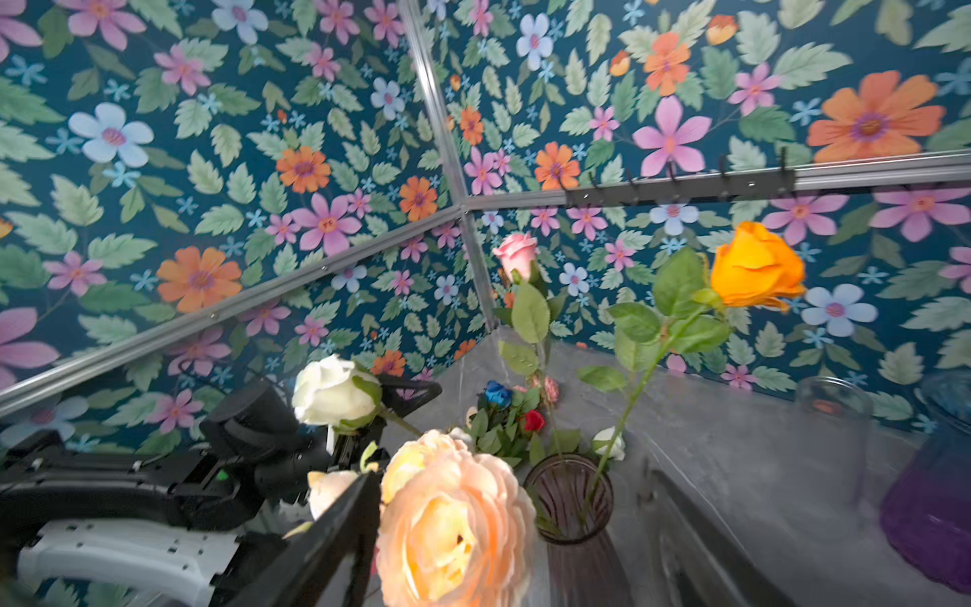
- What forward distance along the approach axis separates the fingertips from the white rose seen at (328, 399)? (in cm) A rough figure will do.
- Depth-wise, along the approach, the white rose seen at (328, 399) lies in front of the fingers by 14cm.
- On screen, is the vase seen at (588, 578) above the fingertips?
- No.
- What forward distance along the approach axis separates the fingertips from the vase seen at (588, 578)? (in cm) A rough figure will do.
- Depth-wise, along the approach, the vase seen at (588, 578) lies in front of the fingers by 14cm.
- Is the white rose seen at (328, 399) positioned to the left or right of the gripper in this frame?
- For alignment with the white rose seen at (328, 399), the direction of travel is left.
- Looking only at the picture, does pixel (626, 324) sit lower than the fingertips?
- No.
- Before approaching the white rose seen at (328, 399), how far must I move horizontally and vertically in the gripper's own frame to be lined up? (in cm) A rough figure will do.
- Aligning the claw with the white rose seen at (328, 399) in the gripper's own frame takes 14cm left and 10cm down.
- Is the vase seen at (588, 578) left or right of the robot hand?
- In the photo, the vase seen at (588, 578) is found to the right of the gripper.
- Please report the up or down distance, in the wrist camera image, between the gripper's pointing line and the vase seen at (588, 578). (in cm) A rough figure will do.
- The gripper's vertical error to the vase seen at (588, 578), expressed in its own frame, is 34cm down.
